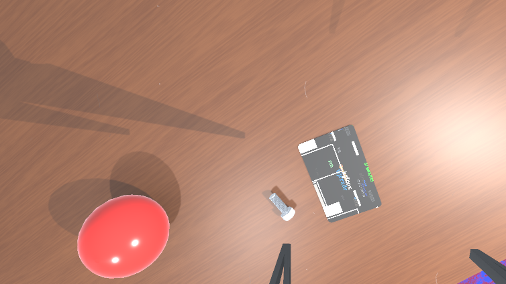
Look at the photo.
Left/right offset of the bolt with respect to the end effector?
Left: 1.8 inches.
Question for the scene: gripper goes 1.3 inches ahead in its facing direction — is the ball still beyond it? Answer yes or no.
Yes.
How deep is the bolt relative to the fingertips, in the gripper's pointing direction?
Approx. 4.7 inches.
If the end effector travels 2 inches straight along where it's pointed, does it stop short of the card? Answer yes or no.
Yes.
